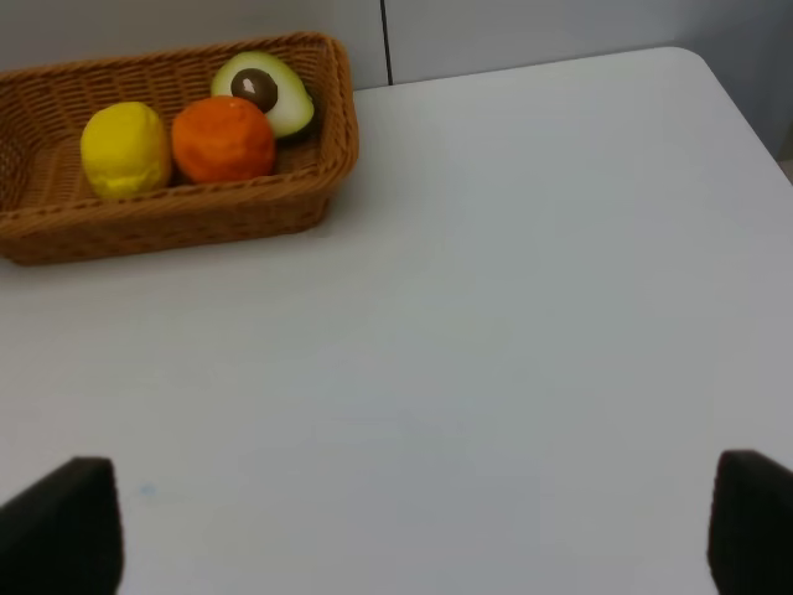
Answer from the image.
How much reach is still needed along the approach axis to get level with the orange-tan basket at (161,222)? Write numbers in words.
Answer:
Thirty-nine centimetres
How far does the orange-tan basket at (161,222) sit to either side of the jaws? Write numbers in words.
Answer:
Sixteen centimetres to the left
